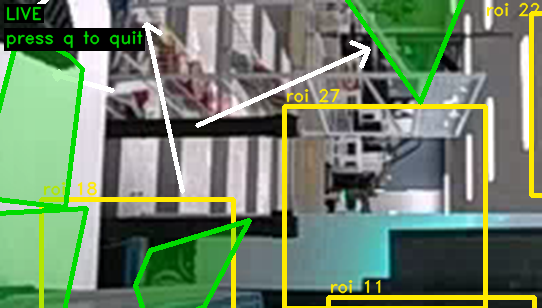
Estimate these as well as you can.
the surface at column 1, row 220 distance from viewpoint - 0.56 m
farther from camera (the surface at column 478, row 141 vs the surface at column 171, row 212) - The surface at column 478, row 141
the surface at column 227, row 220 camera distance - 1.80 m
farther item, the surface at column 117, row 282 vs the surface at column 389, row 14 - The surface at column 389, row 14
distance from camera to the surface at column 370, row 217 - 2.24 m
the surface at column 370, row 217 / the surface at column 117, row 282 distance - 1.01 m
